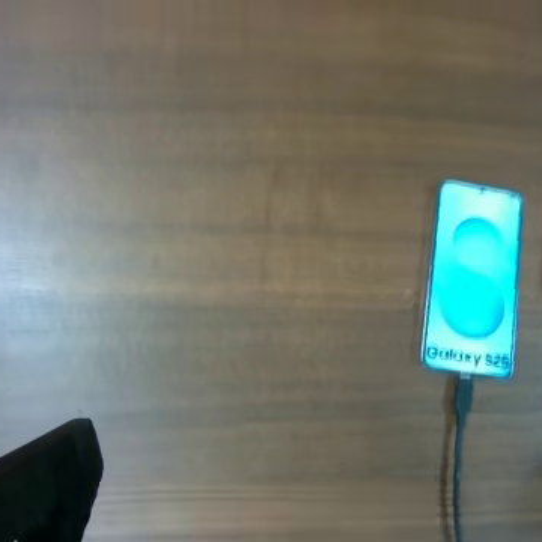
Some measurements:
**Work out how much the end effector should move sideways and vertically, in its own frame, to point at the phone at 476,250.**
10.4 centimeters to the right, then 7.8 centimeters down

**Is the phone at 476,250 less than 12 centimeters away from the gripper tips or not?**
No

